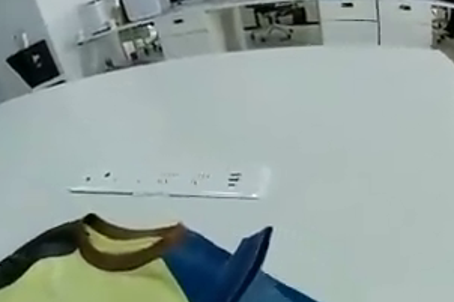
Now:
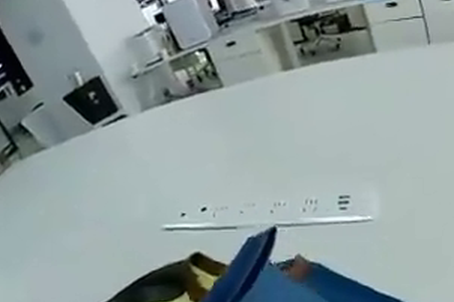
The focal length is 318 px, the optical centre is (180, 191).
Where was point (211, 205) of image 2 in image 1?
[114, 171]
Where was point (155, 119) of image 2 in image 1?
[92, 86]
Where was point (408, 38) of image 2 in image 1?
[358, 38]
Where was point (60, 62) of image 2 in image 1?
[9, 22]
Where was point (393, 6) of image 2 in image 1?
[348, 7]
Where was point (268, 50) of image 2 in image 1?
[215, 31]
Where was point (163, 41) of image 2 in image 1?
[113, 11]
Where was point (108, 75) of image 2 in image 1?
[55, 40]
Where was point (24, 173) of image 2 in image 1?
out of view
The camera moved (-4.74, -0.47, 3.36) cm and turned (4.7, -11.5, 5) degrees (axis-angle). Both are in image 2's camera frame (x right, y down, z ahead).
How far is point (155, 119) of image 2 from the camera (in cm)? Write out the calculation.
Same point in image 1: (92, 86)
Lens distortion: too large to triangulate
Depth ≈ 100.5 cm
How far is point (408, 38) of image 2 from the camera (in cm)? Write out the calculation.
Same point in image 1: (358, 38)
Lens distortion: too large to triangulate
Depth ≈ 143.1 cm
